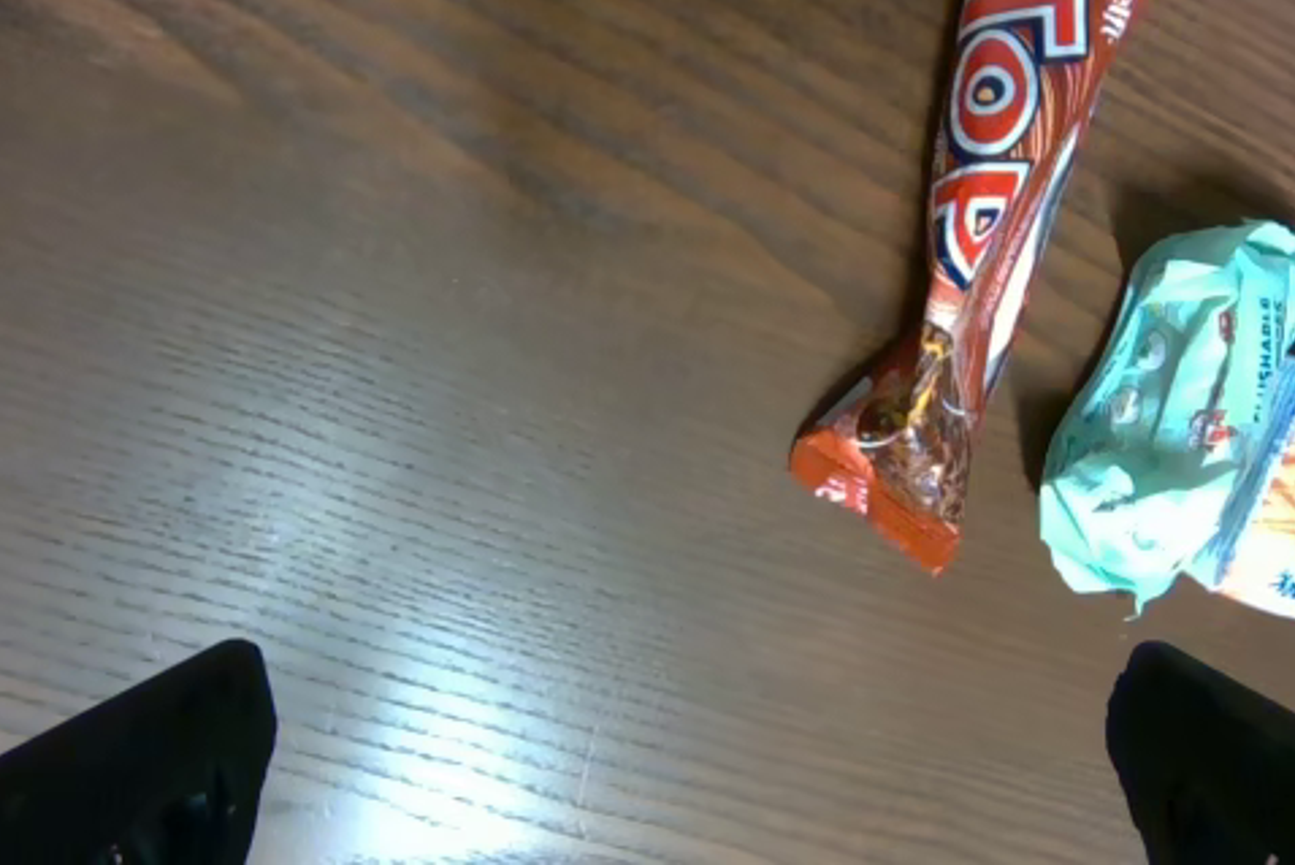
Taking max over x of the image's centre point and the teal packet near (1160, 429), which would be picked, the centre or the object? the object
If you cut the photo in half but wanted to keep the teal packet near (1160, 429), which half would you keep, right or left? right
